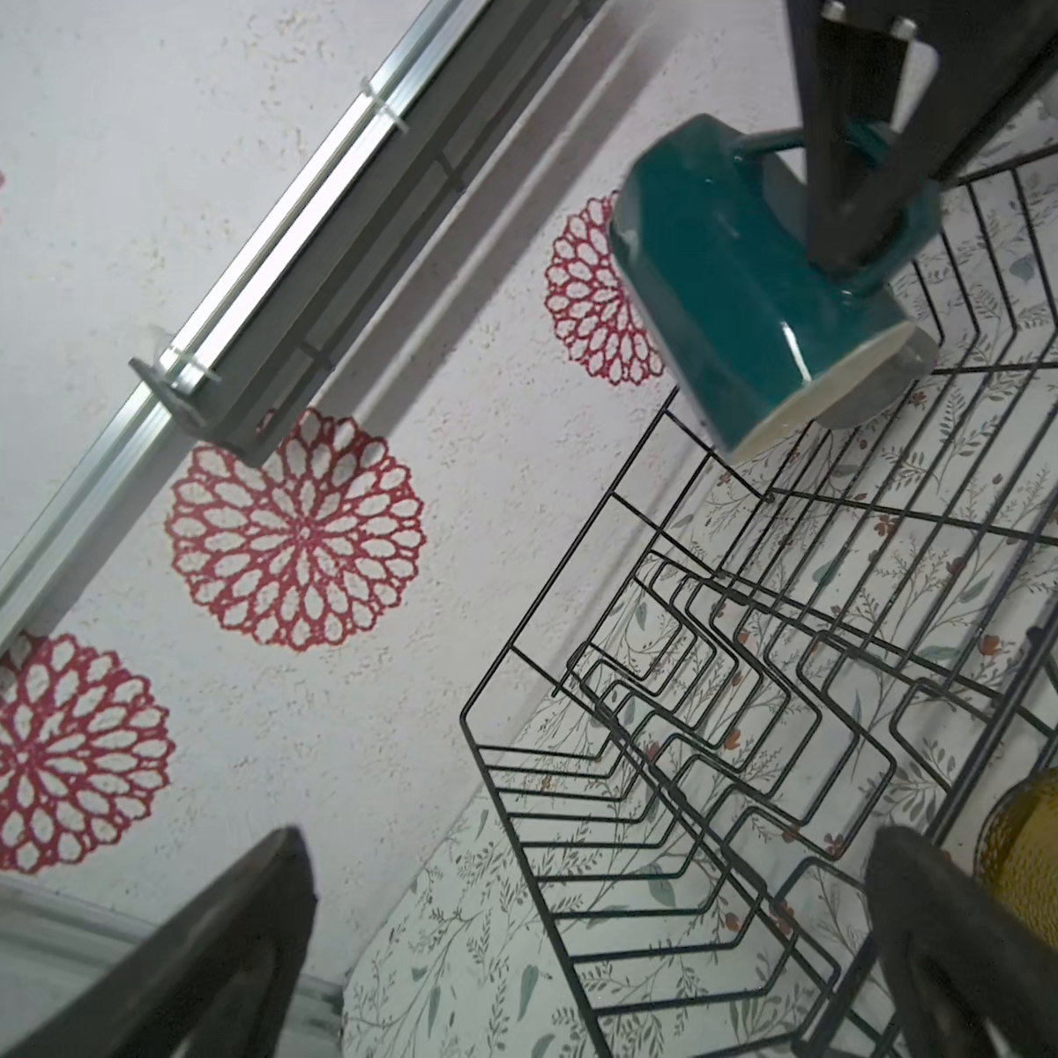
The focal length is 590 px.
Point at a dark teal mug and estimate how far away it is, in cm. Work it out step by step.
Location: (774, 336)
Opposite edges: (703, 114), (866, 378)
Span in pixels = √((866 - 703)² + (378 - 114)²) = 310 px
Real span ≈ 10.2 cm
Distance from the camera = focal length × real span / span in pixels = 590 × 10.2 / 310 = 19.4 cm
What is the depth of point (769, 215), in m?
0.187
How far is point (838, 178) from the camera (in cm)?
16.2
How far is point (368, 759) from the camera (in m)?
0.562
